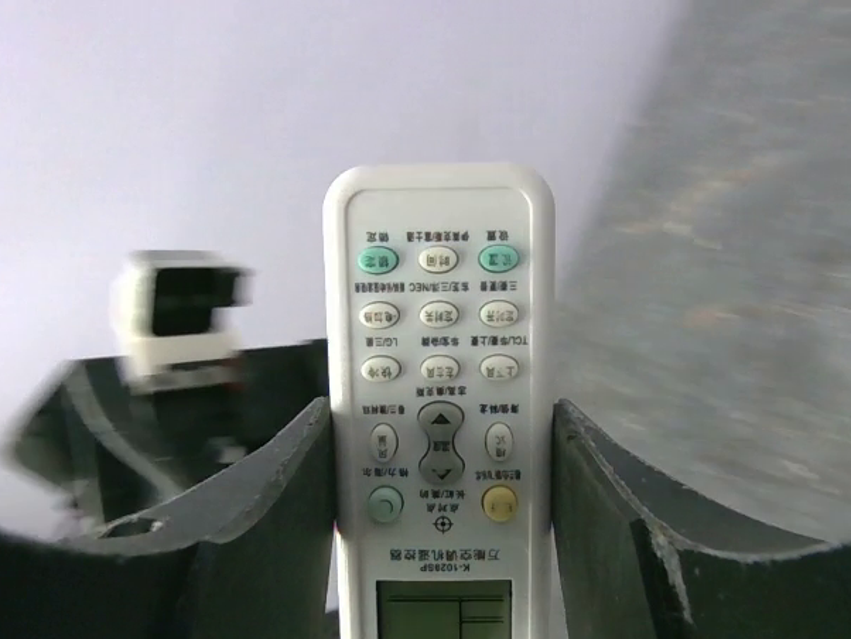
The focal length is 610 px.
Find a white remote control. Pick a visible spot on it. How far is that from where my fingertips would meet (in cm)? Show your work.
Where the fingertips would meet: at (447, 410), depth ≈ 15.0 cm
White remote control: at (437, 229), depth ≈ 12.4 cm
Ahead = object depth − fingertip depth = 12.4 − 15.0 = -2.6 cm
Right of the fingertips ≈ -0.2 cm
Down from the fingertips ≈ -3.9 cm
Total distance = √(ahead² + right² + down²) = √((-2.6)² + (-0.2)² + (-3.9)²) = 4.7 cm
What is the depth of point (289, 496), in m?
0.097
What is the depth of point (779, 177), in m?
0.366
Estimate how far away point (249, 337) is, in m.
0.703
